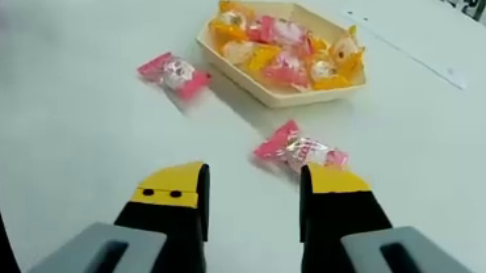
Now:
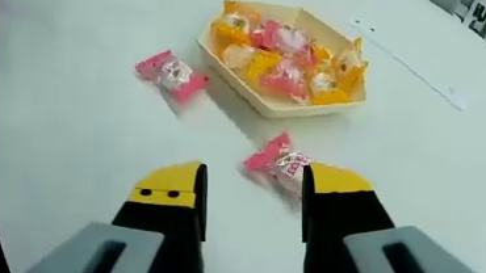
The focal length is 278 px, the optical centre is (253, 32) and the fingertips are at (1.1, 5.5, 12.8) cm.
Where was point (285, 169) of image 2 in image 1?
[296, 154]
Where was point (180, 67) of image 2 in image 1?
[182, 66]
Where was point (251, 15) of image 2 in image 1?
[246, 12]
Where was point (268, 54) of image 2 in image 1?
[267, 47]
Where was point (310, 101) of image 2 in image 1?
[312, 88]
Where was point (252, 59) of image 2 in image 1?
[253, 53]
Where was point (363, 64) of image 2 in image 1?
[360, 50]
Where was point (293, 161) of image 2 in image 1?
[302, 145]
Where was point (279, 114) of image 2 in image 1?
[283, 103]
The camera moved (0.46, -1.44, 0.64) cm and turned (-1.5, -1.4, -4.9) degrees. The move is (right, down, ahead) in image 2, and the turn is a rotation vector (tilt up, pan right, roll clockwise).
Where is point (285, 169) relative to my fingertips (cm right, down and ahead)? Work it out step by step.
Match in image 1: (296, 154)
Lens distortion: too large to triangulate
Estimated depth ~ 20.0 cm
Right of the camera ~ 2.6 cm
Down from the camera ~ 10.9 cm
From the fingertips = (right, down, depth) - fingertips = (2.6, 10.9, 20.0) - (1.1, 5.5, 12.8) = (1.5, 5.4, 7.2) cm
If I closed now, would that point be between the fingertips? no
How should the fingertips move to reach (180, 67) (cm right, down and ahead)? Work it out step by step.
Match in image 1: (182, 66)
Lens distortion: too large to triangulate
Estimated depth ~ 26.8 cm
Right of the camera ~ -7.2 cm
Down from the camera ~ 3.5 cm
From the fingertips = (right, down, depth) - fingertips = (-7.2, 3.5, 26.8) - (1.1, 5.5, 12.8) = (-8.3, -2.0, 14.0) cm
If I closed now, would that point be between the fingertips? no
